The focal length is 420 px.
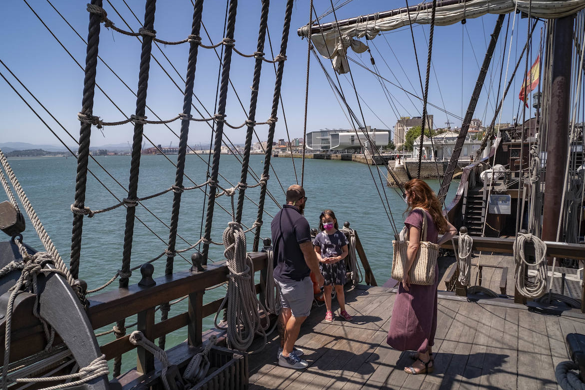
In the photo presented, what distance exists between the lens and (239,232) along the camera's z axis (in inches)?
134

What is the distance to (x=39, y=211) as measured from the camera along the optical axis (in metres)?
22.8

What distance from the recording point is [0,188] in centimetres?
4403

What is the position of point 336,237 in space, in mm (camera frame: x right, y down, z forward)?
(471, 454, 4560)

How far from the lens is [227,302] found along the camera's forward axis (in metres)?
3.58

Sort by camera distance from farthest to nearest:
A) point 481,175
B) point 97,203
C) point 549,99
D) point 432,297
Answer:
point 97,203 → point 481,175 → point 549,99 → point 432,297

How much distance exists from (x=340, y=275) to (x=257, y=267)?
1142mm

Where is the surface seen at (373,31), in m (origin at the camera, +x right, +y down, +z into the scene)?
(2.09, -4.22, 11.05)

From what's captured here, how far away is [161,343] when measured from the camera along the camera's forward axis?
11.6 feet

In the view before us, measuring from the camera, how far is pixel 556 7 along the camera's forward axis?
7945mm

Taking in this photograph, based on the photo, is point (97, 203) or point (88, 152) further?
point (97, 203)

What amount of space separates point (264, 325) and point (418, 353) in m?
1.41

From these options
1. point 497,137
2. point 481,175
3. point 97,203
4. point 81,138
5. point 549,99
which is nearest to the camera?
point 81,138

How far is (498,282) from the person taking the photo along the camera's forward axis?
25.6 feet

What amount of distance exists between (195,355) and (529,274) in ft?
14.6

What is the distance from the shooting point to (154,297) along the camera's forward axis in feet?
9.06

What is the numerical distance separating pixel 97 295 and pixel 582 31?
11.3 meters

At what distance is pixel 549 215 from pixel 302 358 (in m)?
6.23

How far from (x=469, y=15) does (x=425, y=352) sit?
9.11 metres

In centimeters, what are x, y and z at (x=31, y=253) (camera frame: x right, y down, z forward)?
(-133, 30, 210)

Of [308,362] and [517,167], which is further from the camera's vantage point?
[517,167]

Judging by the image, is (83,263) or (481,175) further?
(481,175)

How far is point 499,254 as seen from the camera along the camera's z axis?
10301 millimetres
